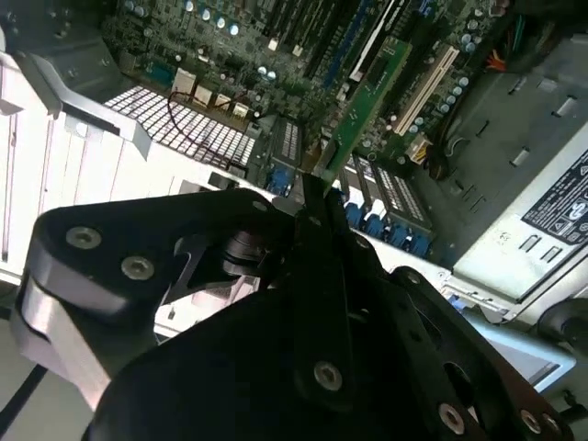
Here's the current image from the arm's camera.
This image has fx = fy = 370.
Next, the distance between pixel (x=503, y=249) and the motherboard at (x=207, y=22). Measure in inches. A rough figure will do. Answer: About 12 in, straight-line.
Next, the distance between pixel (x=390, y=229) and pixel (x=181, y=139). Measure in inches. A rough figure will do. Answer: About 7 in, straight-line.
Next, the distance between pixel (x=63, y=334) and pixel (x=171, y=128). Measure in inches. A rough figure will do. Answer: About 9 in, straight-line.
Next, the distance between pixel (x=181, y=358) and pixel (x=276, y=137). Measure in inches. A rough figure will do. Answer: About 10 in, straight-line.
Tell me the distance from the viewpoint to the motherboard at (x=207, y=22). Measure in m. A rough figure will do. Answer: Around 0.32 m.
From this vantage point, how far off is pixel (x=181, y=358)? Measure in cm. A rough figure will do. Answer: It's about 6 cm away.
